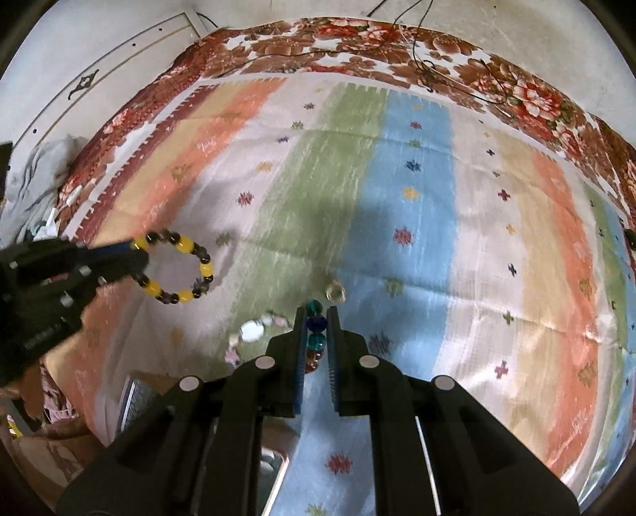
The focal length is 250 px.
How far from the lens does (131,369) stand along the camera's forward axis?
19.4 centimetres

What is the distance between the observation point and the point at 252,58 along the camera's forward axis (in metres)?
0.53

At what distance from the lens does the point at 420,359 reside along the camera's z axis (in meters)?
0.20

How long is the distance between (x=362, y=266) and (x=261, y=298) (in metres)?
0.10

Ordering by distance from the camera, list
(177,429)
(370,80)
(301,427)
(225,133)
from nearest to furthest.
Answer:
(177,429)
(301,427)
(225,133)
(370,80)

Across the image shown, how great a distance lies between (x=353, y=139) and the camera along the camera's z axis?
0.33 m

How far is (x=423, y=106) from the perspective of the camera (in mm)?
374

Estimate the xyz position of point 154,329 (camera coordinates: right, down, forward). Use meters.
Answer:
(-0.181, 0.080, 0.218)

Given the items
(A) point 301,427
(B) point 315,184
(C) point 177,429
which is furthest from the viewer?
(B) point 315,184

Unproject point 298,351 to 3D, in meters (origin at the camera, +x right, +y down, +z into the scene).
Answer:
(-0.008, 0.037, 0.090)

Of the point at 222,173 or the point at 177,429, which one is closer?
the point at 177,429

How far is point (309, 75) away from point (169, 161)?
358mm

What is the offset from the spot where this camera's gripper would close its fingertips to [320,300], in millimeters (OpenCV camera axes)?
(2, 5, 102)

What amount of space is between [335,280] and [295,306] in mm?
46

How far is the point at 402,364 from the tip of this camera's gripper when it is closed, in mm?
117

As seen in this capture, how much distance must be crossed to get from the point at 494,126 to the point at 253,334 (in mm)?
571

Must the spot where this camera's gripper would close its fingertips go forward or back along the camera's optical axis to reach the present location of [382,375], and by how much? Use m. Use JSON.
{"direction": "back", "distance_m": 0.057}

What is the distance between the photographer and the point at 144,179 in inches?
13.02

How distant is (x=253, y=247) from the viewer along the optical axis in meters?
0.26

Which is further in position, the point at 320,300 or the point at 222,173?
the point at 222,173

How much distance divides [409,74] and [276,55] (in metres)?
0.37

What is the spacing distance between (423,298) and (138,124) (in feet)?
2.37

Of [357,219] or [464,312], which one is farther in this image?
[357,219]

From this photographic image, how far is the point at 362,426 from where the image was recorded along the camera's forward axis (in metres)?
0.17

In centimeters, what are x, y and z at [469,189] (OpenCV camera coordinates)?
(20.6, -9.2, 27.7)

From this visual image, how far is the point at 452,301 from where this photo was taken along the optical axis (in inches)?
8.55

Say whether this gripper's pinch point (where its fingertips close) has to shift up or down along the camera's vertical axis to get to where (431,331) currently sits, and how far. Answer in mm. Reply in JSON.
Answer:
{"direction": "down", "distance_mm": 34}
